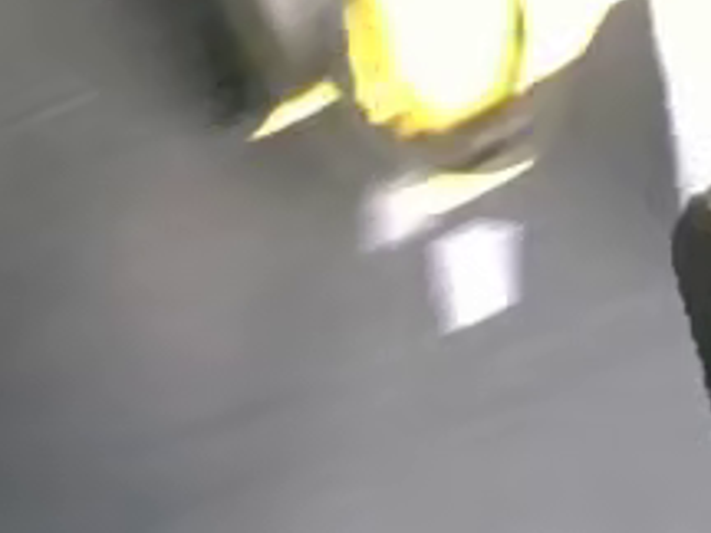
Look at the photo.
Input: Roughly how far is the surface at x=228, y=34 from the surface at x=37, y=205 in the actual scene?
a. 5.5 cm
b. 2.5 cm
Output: a
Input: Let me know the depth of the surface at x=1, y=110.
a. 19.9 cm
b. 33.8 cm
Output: a
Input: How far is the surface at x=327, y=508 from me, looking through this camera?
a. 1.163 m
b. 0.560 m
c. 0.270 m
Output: c
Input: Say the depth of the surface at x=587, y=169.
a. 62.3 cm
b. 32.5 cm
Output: b
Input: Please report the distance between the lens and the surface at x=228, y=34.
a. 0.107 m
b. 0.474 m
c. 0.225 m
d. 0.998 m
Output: c
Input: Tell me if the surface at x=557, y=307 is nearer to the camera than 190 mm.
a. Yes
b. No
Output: b
